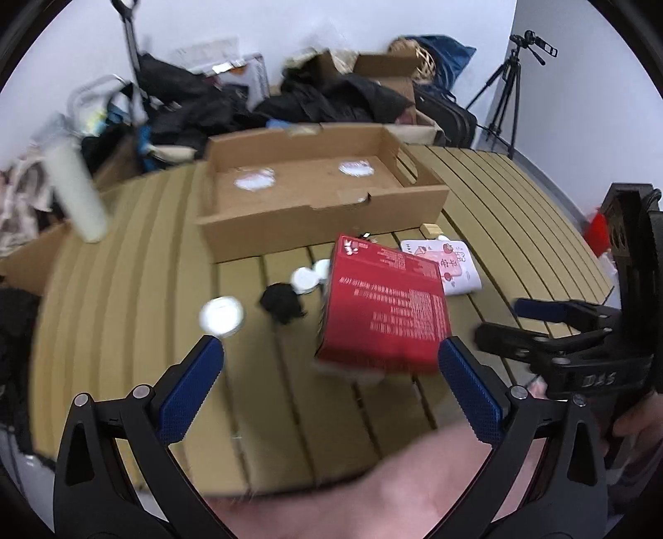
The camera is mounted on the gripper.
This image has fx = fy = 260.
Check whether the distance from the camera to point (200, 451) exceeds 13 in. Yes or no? no
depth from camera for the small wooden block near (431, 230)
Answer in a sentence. It's roughly 12.9 in from the lens.
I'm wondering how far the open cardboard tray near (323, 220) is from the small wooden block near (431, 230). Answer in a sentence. The distance is about 6.1 in.
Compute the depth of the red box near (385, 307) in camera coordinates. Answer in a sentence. I'd estimate 7.1 in.
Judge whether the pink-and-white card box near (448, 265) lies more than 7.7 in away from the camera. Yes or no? yes
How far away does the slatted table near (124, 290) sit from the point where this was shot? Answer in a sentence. It's roughly 9.7 in from the lens.
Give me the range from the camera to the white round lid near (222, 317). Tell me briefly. 8.9 in.
